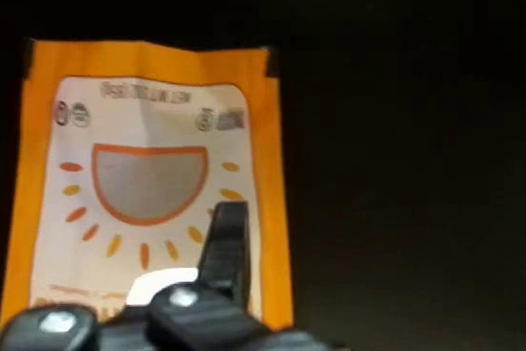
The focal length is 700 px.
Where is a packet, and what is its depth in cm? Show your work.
Position in the image: (142, 173)
Opposite edges: (16, 182), (282, 185)
Apparent span = sqrt((282 - 16)**2 + (185 - 182)**2) = 266 px
Real span ~ 13.7 cm
Depth = focal length * real span / apparent span = 700 * 13.7 / 266 = 36.1 cm
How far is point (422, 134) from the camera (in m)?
0.391
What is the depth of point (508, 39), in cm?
40.8
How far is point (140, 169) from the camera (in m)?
0.368
